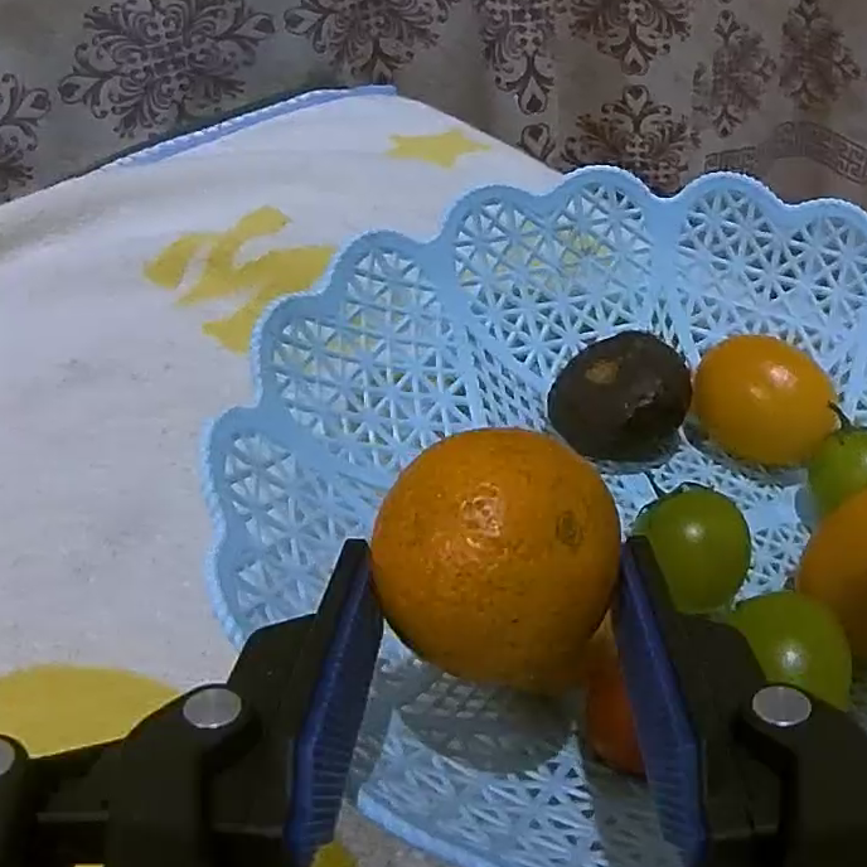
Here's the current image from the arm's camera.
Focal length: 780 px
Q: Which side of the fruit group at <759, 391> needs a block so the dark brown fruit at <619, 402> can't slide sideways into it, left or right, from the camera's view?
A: Left.
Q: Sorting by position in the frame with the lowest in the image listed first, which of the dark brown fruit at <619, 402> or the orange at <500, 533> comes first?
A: The orange.
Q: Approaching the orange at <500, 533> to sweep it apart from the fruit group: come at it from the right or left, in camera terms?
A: Right.
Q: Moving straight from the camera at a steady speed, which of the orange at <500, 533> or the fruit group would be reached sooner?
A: The orange.
